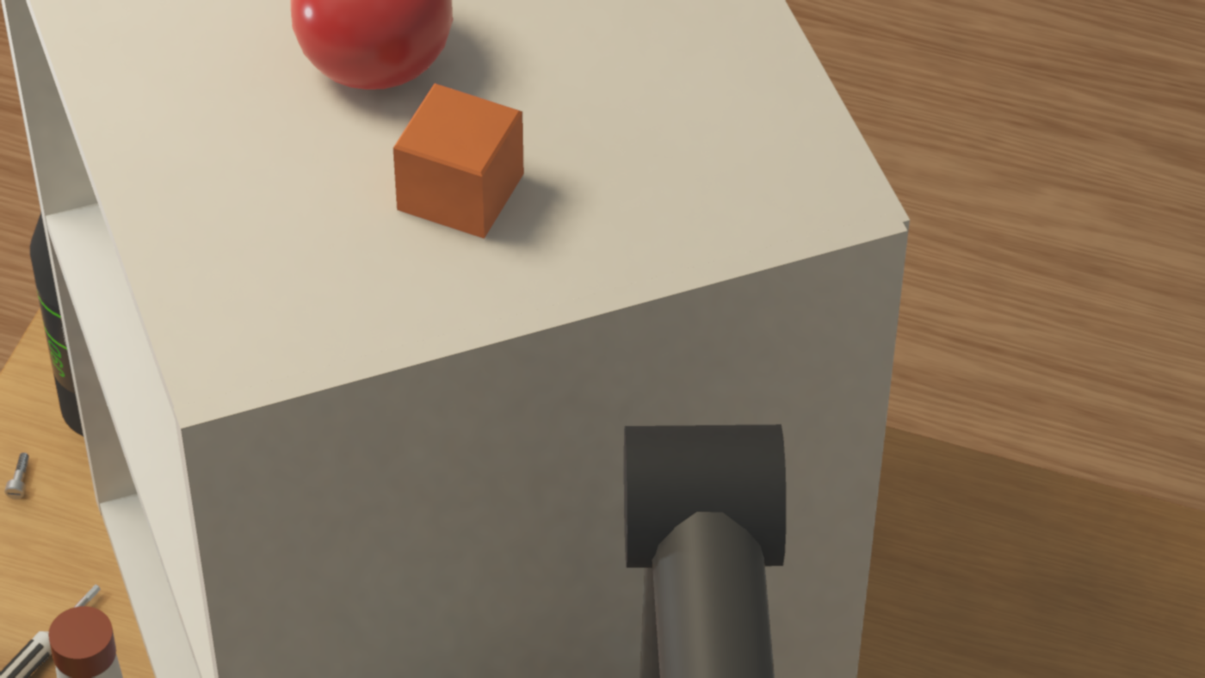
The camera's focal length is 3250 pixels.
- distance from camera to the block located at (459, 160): 1.30 m.
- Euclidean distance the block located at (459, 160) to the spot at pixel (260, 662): 0.25 m.
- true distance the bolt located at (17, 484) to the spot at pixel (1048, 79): 1.46 m.
